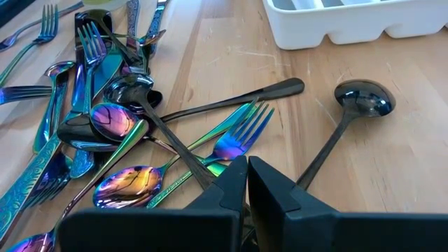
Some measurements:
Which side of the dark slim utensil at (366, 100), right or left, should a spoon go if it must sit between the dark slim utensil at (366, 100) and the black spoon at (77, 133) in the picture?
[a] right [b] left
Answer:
b
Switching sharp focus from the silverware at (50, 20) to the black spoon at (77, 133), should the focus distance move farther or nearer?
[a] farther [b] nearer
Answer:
b
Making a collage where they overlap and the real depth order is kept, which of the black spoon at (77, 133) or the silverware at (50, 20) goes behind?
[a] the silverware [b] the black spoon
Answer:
a
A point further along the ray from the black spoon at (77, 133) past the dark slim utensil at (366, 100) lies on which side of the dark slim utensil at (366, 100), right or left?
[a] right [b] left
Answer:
a
